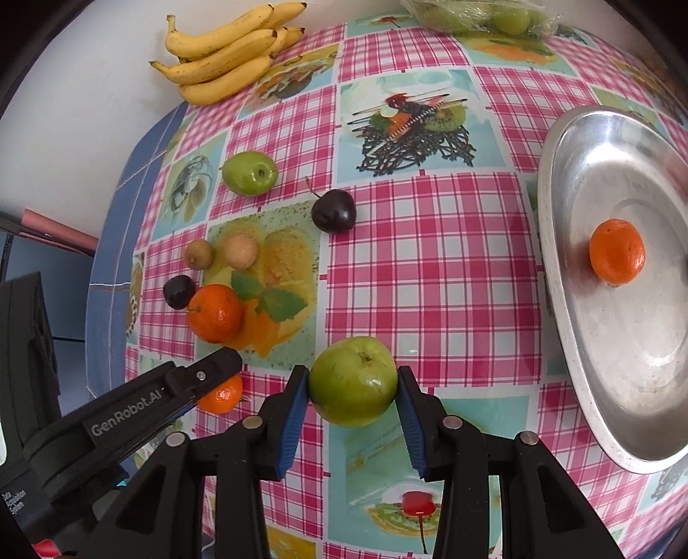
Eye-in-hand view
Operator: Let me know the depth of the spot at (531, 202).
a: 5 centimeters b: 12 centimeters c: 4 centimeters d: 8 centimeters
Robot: b
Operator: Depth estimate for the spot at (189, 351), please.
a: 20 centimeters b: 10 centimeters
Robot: a
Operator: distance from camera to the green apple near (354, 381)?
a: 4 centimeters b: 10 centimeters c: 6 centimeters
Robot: b
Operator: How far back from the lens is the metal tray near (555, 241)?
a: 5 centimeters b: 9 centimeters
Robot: b
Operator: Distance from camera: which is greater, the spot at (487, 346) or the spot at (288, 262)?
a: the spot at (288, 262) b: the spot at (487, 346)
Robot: a
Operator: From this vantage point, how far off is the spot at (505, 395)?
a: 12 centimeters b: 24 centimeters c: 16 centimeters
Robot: a
